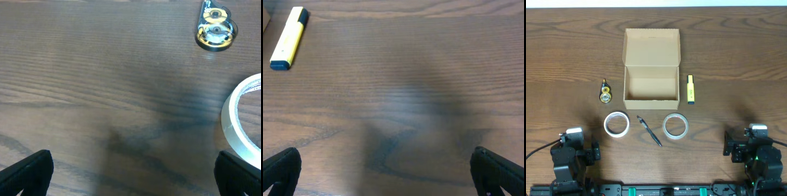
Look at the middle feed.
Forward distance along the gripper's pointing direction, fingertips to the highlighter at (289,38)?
19 cm
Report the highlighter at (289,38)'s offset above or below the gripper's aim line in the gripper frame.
up: 4 cm
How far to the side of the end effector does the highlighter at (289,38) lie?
left: 13 cm
